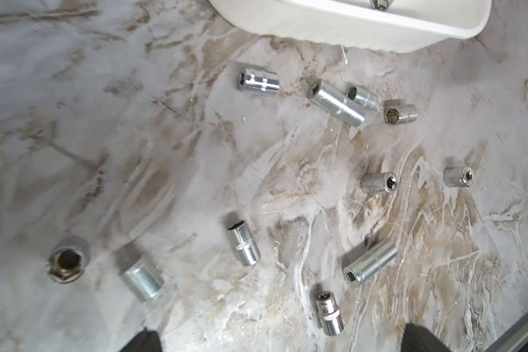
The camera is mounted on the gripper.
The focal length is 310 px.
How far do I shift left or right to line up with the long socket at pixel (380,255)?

Right: 7.8cm.

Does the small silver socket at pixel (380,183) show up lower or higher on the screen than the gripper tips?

Higher.

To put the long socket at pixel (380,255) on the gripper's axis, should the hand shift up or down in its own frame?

Down.

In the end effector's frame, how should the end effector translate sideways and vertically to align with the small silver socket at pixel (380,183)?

Right: 7.7cm, then down: 3.0cm.

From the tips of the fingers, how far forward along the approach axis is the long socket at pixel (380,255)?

12.9cm.

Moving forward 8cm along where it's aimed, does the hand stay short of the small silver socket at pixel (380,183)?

Yes.

